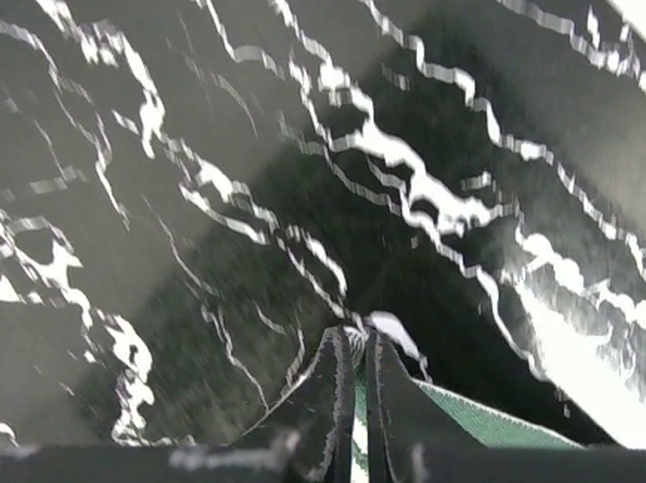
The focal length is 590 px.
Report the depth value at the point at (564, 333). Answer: about 0.230 m
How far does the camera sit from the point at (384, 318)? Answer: about 0.248 m
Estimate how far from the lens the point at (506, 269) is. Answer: about 0.233 m
